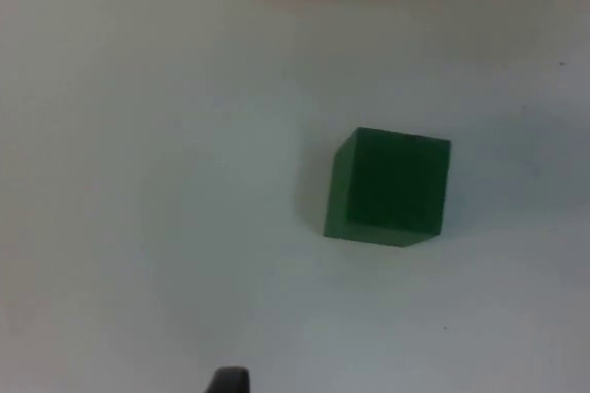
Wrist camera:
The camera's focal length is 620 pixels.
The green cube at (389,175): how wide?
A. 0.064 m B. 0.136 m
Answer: A
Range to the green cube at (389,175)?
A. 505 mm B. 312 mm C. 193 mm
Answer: B
